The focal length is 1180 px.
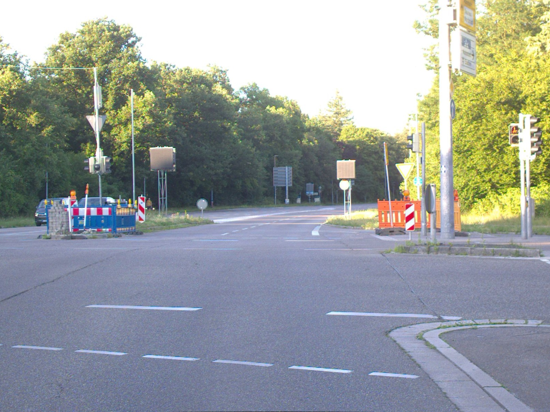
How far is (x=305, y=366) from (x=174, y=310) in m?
4.46

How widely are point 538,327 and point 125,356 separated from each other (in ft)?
14.7

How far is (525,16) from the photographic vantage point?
7545cm

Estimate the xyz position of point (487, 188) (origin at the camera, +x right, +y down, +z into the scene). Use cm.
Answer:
(1101, -90, 6106)

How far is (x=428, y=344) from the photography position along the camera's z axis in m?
11.2

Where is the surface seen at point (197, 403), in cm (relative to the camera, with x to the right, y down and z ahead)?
(-53, 136, 815)

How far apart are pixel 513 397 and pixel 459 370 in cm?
121

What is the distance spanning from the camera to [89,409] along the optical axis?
7886mm

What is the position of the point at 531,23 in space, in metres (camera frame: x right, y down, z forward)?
(16.54, -11.65, 75.93)

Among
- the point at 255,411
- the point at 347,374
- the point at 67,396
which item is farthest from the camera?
the point at 347,374

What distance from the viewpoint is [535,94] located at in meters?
61.0

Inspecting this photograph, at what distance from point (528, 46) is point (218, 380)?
2716 inches

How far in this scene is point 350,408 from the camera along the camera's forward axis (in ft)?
26.1

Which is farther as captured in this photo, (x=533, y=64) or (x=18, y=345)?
(x=533, y=64)

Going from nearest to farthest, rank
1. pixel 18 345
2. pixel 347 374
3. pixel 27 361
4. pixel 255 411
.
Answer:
1. pixel 255 411
2. pixel 347 374
3. pixel 27 361
4. pixel 18 345

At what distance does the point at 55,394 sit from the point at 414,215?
993 inches

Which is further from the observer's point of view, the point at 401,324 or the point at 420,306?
the point at 420,306

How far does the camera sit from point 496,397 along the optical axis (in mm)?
8401

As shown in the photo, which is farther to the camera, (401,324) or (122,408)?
(401,324)

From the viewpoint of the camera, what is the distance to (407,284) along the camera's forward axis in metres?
16.8

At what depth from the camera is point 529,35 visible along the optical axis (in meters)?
77.0

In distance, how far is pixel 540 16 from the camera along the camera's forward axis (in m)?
76.6

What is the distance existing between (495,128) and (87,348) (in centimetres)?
5100
